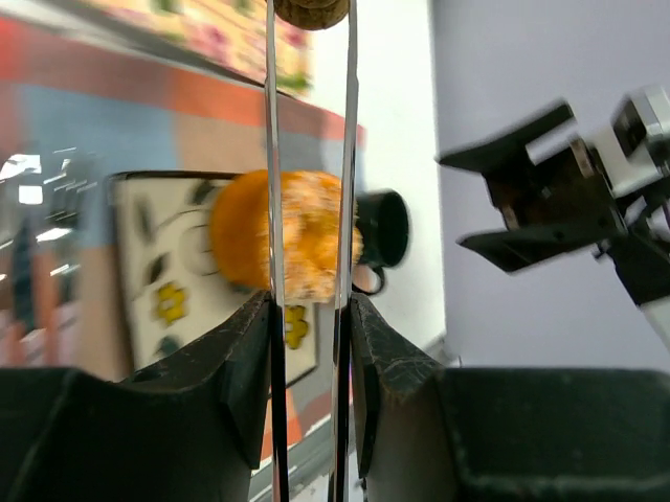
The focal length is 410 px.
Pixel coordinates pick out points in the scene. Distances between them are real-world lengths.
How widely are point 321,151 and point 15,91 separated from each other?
0.998ft

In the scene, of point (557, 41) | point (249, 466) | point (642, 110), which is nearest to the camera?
point (249, 466)

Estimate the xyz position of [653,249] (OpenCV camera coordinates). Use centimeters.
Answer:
(30.1, -0.5, 37.5)

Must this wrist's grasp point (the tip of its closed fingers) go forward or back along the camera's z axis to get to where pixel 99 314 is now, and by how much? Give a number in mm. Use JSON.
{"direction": "forward", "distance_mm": 133}

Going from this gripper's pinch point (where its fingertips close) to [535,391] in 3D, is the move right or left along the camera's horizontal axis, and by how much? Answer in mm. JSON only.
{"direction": "right", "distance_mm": 22}

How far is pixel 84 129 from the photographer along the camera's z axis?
0.27m

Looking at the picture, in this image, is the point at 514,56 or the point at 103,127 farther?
the point at 514,56

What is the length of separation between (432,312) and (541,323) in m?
0.21

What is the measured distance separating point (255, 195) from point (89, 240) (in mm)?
120

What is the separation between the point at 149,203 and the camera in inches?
11.84

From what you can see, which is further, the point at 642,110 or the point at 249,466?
the point at 642,110

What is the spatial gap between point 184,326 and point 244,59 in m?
0.26

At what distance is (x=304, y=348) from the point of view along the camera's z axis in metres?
0.45

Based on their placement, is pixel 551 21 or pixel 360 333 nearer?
pixel 360 333

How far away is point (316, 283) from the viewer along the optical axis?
345 mm

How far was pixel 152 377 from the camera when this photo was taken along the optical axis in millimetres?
73

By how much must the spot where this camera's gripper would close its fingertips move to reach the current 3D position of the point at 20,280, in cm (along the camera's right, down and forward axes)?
(-17.9, -0.1, 9.5)

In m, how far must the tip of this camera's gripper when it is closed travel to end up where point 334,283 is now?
0.21

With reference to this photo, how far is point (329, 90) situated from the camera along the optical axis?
0.50m

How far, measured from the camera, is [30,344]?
248 mm

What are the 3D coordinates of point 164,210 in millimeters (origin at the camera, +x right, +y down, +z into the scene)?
(-124, -34, 313)

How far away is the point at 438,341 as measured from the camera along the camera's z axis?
81.1 cm

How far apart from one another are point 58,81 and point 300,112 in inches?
9.63

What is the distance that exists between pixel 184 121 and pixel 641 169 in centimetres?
38.5

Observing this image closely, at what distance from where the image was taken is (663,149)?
1.035 ft

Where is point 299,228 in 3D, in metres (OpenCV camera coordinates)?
(-0.021, -0.021, 0.320)

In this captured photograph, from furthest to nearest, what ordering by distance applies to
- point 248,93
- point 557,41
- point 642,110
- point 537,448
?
point 557,41, point 248,93, point 642,110, point 537,448
